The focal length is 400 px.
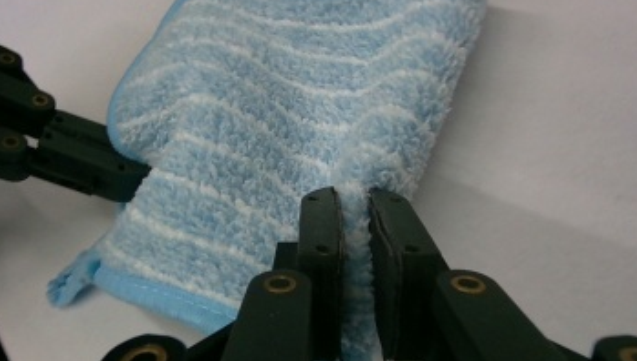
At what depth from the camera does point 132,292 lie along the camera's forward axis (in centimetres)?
12.9

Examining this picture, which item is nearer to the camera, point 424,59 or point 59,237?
point 424,59

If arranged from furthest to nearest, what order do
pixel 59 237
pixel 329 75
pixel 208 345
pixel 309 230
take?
pixel 59 237 > pixel 329 75 > pixel 309 230 > pixel 208 345

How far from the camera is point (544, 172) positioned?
120mm

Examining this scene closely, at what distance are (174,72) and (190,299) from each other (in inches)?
3.61

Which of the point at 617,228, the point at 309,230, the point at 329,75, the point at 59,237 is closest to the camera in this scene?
the point at 309,230

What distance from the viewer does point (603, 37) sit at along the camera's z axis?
0.436ft

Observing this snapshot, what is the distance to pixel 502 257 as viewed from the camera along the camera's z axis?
4.47 inches

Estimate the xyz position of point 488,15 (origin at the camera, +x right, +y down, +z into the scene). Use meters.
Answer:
(0.066, -0.064, 0.156)

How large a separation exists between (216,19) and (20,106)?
8.5 cm

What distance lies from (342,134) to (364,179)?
30 millimetres

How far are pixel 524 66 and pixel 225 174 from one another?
0.110 metres

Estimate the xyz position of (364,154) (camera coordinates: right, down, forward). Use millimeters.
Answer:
(13, -7, 110)

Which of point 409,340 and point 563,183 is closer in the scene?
point 409,340

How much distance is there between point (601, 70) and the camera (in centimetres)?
12.8

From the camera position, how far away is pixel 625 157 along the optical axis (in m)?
0.113

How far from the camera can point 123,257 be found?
13.6 centimetres

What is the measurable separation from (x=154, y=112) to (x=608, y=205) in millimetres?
155

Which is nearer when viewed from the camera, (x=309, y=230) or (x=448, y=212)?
(x=309, y=230)

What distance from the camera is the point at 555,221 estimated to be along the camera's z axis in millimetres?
113

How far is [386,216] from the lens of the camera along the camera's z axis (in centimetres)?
8.8

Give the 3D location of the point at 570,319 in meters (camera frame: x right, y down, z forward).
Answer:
(0.065, 0.036, 0.100)

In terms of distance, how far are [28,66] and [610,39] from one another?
0.365 m
